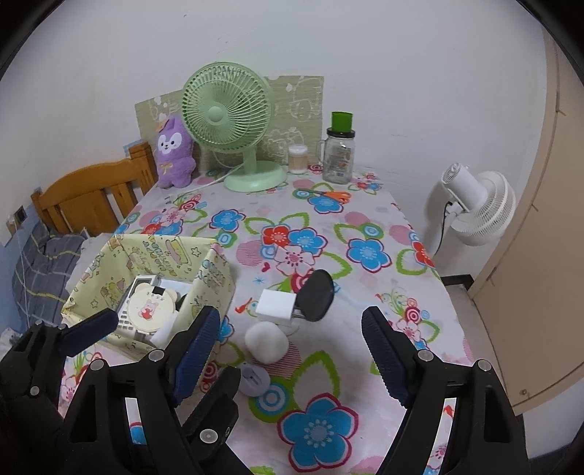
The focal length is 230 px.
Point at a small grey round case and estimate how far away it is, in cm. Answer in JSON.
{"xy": [254, 380], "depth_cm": 22.5}
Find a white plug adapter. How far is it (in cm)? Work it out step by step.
Position in the image: (276, 306)
Opposite edges: (257, 303), (293, 309)
Apparent span = sqrt((293 - 257)^2 + (309 - 303)^2) = 36 px
Physical span ≈ 4.7 cm
Distance = focal length * physical span / apparent span = 230 * 4.7 / 36 = 30.0 cm
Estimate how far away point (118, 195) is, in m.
0.680
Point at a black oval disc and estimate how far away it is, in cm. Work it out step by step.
Position in the image: (317, 300)
Opposite edges: (308, 320), (322, 269)
Apparent span = sqrt((322 - 308)^2 + (320 - 269)^2) = 53 px
Physical span ≈ 7.1 cm
Distance = focal length * physical span / apparent span = 230 * 7.1 / 53 = 30.8 cm
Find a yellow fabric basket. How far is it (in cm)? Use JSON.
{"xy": [215, 281], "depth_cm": 25.6}
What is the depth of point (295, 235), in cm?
42.3
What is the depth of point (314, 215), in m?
0.468
